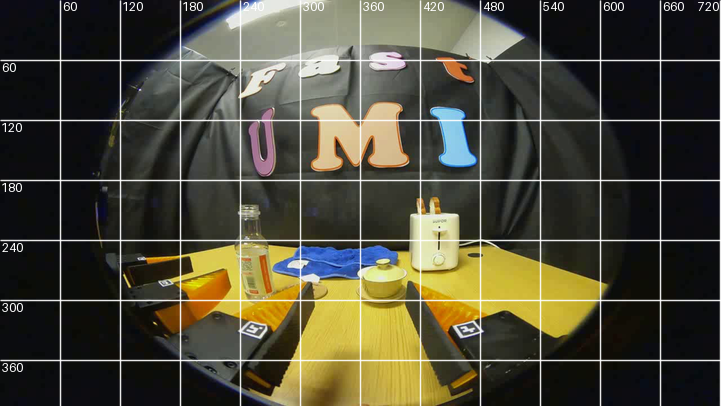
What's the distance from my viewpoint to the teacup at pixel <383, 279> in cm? 28.6 cm
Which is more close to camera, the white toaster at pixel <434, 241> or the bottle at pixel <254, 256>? the bottle
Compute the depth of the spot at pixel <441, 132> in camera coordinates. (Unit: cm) 62.1 cm
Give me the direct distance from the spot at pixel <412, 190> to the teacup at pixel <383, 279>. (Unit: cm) 45.4 cm
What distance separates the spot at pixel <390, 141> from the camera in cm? 64.3 cm
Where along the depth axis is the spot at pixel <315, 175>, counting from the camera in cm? 68.1 cm
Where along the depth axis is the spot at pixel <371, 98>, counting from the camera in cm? 64.2 cm
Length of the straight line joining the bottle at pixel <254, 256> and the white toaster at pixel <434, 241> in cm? 40.7 cm
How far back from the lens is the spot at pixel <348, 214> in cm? 69.5 cm
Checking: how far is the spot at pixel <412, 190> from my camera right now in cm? 65.7 cm
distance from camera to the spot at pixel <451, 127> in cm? 61.3 cm
